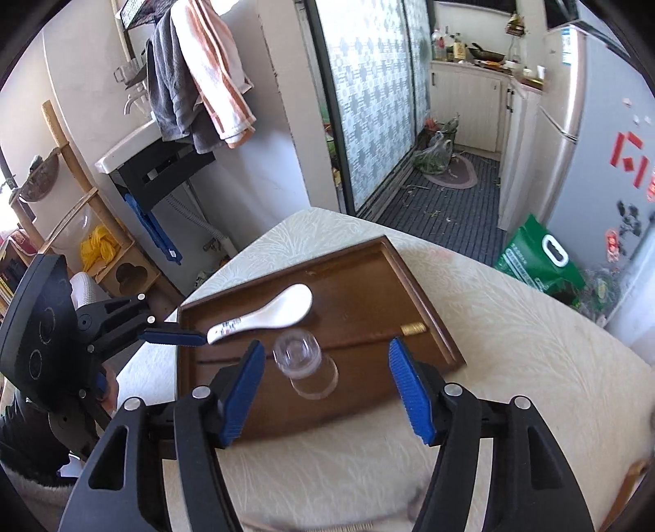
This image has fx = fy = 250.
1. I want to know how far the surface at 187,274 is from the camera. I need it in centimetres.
In this image, the depth of the surface at 187,274 is roughly 119.8 centimetres.
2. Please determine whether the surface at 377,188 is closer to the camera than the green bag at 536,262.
no
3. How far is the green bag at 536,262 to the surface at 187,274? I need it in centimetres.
A straight line from the green bag at 536,262 to the surface at 187,274 would be 149.5 centimetres long.
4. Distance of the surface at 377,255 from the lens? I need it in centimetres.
The distance from the camera to the surface at 377,255 is 29.1 centimetres.
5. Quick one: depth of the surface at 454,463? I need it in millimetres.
Measured from the camera, the surface at 454,463 is 44 millimetres away.
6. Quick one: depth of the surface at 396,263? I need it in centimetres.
The surface at 396,263 sits 26.8 centimetres from the camera.
